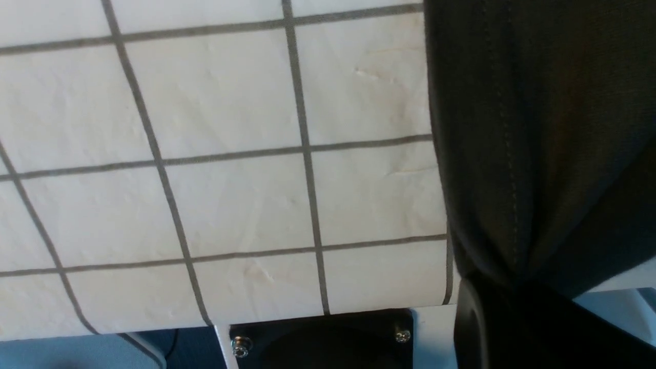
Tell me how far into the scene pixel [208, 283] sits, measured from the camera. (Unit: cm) About 18.1 centimetres
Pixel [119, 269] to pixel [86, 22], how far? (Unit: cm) About 9.2 centimetres
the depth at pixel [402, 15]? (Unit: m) About 0.129 metres
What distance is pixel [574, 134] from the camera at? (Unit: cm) About 11.5 centimetres
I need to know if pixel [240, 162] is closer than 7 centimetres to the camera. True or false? False
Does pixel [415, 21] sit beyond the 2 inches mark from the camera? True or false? True
